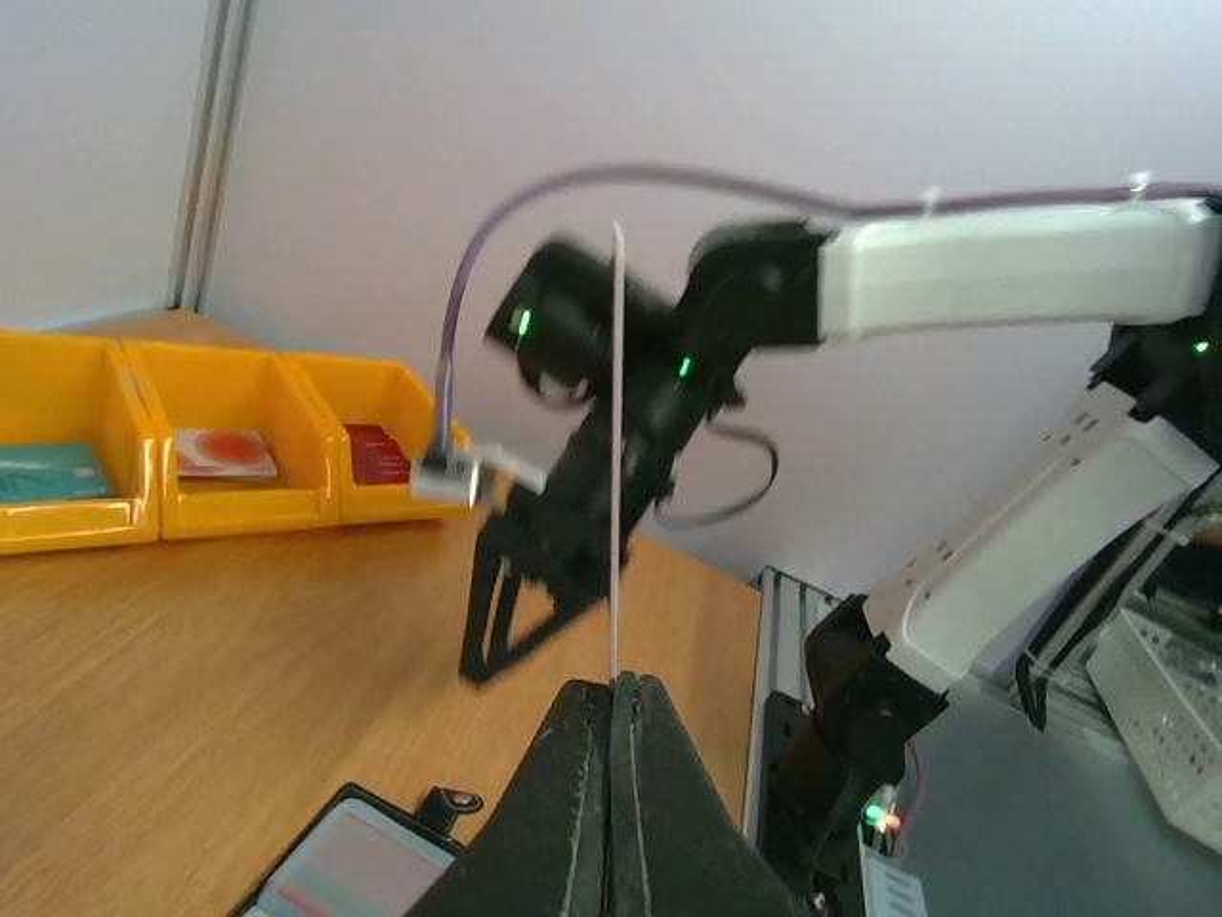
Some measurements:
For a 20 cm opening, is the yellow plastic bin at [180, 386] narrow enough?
yes

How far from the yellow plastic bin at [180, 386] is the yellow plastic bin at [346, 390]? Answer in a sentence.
Measured point to point, the yellow plastic bin at [346, 390] and the yellow plastic bin at [180, 386] are 14.0 cm apart.

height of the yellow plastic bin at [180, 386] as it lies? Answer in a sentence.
As it sits, the yellow plastic bin at [180, 386] is 7.7 cm tall.

